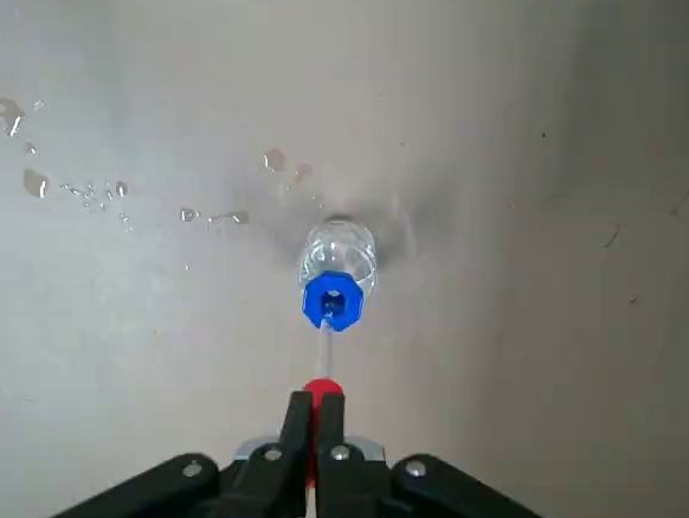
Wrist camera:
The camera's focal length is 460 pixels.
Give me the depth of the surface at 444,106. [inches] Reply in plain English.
The z-distance from the camera to the surface at 444,106 is 13.0 inches.

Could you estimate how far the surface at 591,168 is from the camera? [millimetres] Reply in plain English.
The surface at 591,168 appears at a camera distance of 338 millimetres.

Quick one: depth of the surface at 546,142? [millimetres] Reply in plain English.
The surface at 546,142 has a depth from the camera of 334 millimetres.

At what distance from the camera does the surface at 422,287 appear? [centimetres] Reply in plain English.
From the viewpoint of this photo, the surface at 422,287 is 37.2 centimetres away.

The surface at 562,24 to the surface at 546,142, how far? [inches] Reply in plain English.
The Euclidean distance from the surface at 562,24 to the surface at 546,142 measures 3.1 inches.

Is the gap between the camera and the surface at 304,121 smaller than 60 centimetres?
Yes

